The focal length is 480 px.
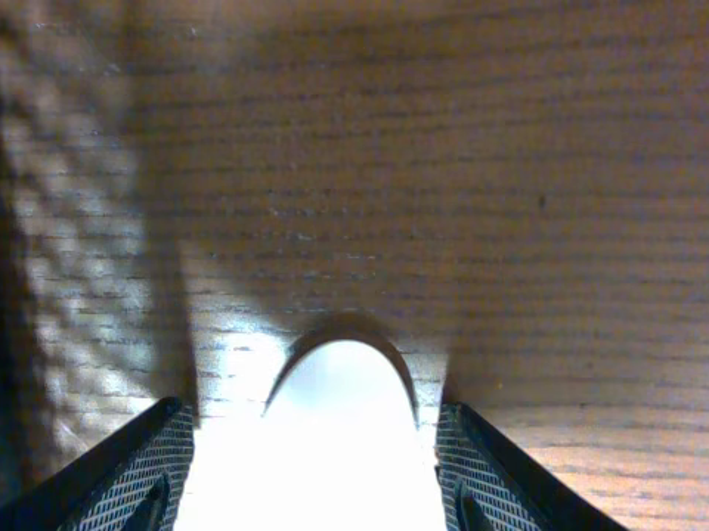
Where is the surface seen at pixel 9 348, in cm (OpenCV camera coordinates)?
(-6.9, 1.7, 9.0)

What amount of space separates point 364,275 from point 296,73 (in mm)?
36

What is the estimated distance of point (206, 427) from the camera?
0.097 metres

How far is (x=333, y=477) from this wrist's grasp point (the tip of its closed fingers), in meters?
0.012

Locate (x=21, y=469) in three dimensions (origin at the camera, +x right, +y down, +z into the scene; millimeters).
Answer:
(-72, 44, 96)

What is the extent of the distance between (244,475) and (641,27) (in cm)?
10.8

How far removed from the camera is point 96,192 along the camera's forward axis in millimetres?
81

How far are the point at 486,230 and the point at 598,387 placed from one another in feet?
0.128

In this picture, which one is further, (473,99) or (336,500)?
(336,500)

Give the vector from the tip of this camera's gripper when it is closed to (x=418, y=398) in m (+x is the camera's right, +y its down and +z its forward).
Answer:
(0.021, -0.008, 0.001)

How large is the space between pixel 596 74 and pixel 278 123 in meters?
0.050

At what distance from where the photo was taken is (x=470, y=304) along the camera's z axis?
0.292 ft

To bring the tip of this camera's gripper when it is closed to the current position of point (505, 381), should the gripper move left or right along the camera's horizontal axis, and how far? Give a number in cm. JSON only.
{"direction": "right", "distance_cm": 3.7}

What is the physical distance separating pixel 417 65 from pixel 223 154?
3.4 centimetres

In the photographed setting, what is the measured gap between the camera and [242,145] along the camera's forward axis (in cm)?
7.9

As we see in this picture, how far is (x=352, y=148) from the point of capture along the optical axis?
7.9 cm

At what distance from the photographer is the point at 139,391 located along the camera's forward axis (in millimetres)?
94

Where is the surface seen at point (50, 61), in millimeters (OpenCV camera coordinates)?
(-50, -34, 74)

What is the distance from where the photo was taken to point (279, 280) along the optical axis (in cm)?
8.7

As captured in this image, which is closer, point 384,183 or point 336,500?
point 384,183

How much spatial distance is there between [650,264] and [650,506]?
54 mm

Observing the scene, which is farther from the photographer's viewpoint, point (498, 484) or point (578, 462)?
point (578, 462)

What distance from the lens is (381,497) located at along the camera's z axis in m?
0.102

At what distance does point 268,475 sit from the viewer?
0.101 m
